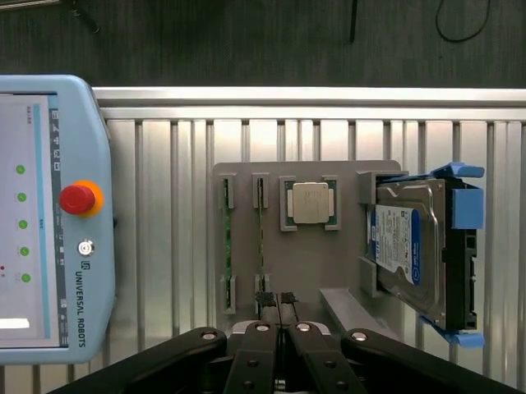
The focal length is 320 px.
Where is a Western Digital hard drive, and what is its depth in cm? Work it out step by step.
Position in the image: (422, 254)
Opposite edges: (421, 179), (422, 316)
Size in the image = sqrt((422 - 421)**2 + (316 - 179)**2) = 137 px
Actual size ~ 10.1 cm
Depth = focal length * actual size / size in the image = 320 * 10.1 / 137 = 23.6 cm
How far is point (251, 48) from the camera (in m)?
1.213
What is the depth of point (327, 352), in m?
0.089
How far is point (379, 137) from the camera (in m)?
0.365
